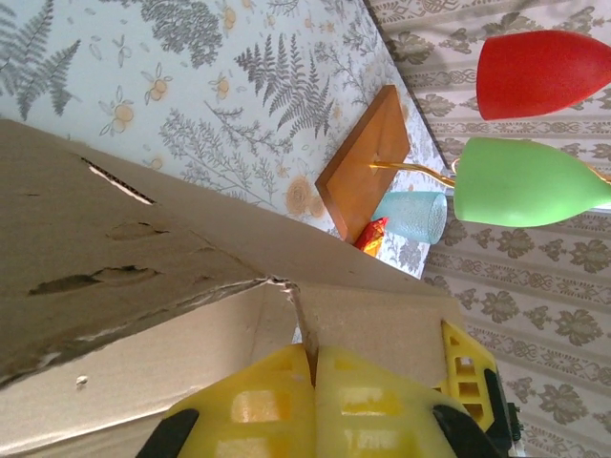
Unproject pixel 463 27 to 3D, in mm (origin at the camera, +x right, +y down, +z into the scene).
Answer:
(203, -266, 484)

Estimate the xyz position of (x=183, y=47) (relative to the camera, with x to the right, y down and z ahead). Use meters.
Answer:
(-0.099, -0.144, 0.292)

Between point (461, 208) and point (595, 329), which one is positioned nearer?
point (461, 208)

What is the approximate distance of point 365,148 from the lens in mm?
504

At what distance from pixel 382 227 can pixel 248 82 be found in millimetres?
292

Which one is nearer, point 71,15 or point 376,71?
point 71,15

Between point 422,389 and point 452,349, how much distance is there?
0.16 metres

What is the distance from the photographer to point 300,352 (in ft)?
0.28

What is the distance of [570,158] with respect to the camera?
0.31 meters

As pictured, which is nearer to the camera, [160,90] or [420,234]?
[160,90]

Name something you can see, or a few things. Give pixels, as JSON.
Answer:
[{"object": "box wall", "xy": [115, 248]}]

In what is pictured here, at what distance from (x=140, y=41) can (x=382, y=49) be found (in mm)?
371

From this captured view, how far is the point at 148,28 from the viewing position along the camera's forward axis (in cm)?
26.8

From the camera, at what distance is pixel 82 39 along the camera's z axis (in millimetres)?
237

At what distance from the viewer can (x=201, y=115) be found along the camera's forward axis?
31.6cm

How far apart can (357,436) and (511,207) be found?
315 mm

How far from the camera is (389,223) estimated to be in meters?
0.56

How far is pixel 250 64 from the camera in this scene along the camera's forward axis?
1.140 ft
